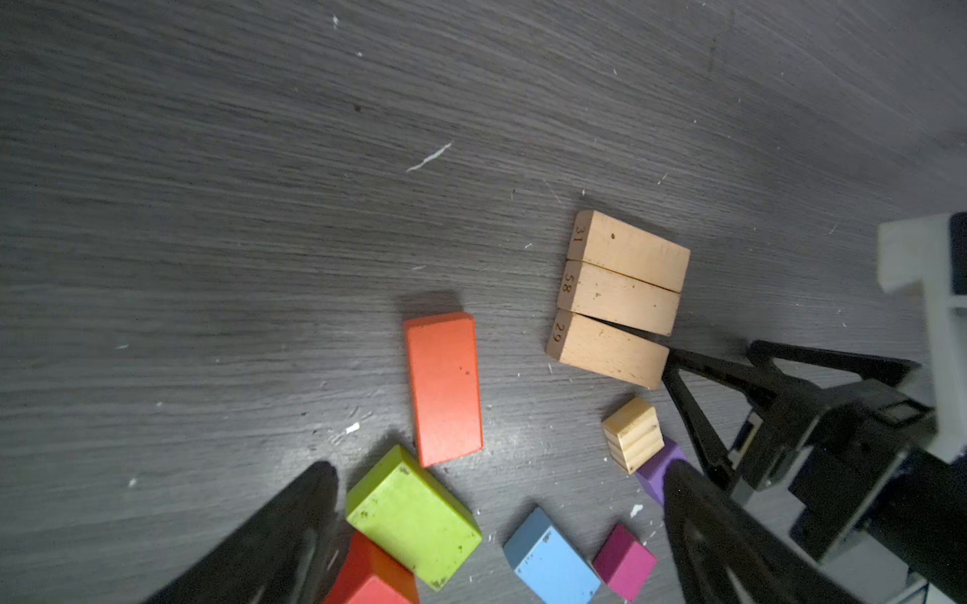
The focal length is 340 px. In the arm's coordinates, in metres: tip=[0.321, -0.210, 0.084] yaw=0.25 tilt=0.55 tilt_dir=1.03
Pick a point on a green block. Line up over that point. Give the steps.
Green block: pixel (401, 508)
Going straight down, the gripper lands at: (436, 404)
Error right in the picture ≈ -0.016 m
Error up in the picture ≈ -0.041 m
Picture right, in the arm's axes = (cos(yaw), sin(yaw)) = (cos(0.25), sin(0.25)) = (0.969, 0.247)
Picture up, in the arm's axes = (-sin(yaw), cos(yaw)) = (-0.247, 0.969)
Move = error right × picture right + error up × picture up = -0.016 × (0.969, 0.247) + (-0.041) × (-0.247, 0.969) = (-0.005, -0.044) m
Goal = tip + move = (0.321, -0.210) + (-0.005, -0.044) = (0.316, -0.254) m
Length of the move = √((-0.005)² + (-0.044)²) = 0.044 m
Lined up before moving (within 0.02 m)? 0.044 ≥ 0.02, so no
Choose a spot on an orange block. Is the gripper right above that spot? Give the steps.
Orange block: pixel (441, 338)
Going straight down, the gripper lands at: (436, 404)
Error right in the picture ≈ 0.003 m
Error up in the picture ≈ 0.027 m
Picture right, in the arm's axes = (cos(yaw), sin(yaw)) = (cos(0.25), sin(0.25)) = (0.969, 0.247)
Picture up, in the arm's axes = (-sin(yaw), cos(yaw)) = (-0.247, 0.969)
Move = error right × picture right + error up × picture up = 0.003 × (0.969, 0.247) + 0.027 × (-0.247, 0.969) = (-0.004, 0.027) m
Goal = tip + move = (0.321, -0.210) + (-0.004, 0.027) = (0.317, -0.183) m
Length of the move = √((-0.004)² + 0.027²) = 0.027 m
Lined up (within 0.02 m)? 0.027 ≥ 0.02, so no
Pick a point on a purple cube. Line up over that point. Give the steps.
Purple cube: pixel (622, 564)
Going straight down, the gripper lands at: (436, 404)
Error right in the picture ≈ 0.114 m
Error up in the picture ≈ -0.116 m
Picture right, in the arm's axes = (cos(yaw), sin(yaw)) = (cos(0.25), sin(0.25)) = (0.969, 0.247)
Picture up, in the arm's axes = (-sin(yaw), cos(yaw)) = (-0.247, 0.969)
Move = error right × picture right + error up × picture up = 0.114 × (0.969, 0.247) + (-0.116) × (-0.247, 0.969) = (0.139, -0.084) m
Goal = tip + move = (0.321, -0.210) + (0.139, -0.084) = (0.460, -0.294) m
Length of the move = √(0.139² + (-0.084)²) = 0.162 m
Lined up before moving (within 0.02 m)? 0.162 ≥ 0.02, so no
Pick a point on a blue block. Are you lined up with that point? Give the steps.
Blue block: pixel (545, 560)
Going straight down, the gripper lands at: (436, 404)
Error right in the picture ≈ 0.059 m
Error up in the picture ≈ -0.092 m
Picture right, in the arm's axes = (cos(yaw), sin(yaw)) = (cos(0.25), sin(0.25)) = (0.969, 0.247)
Picture up, in the arm's axes = (-sin(yaw), cos(yaw)) = (-0.247, 0.969)
Move = error right × picture right + error up × picture up = 0.059 × (0.969, 0.247) + (-0.092) × (-0.247, 0.969) = (0.080, -0.075) m
Goal = tip + move = (0.321, -0.210) + (0.080, -0.075) = (0.401, -0.285) m
Length of the move = √(0.080² + (-0.075)²) = 0.110 m
Lined up (within 0.02 m)? 0.110 ≥ 0.02, so no
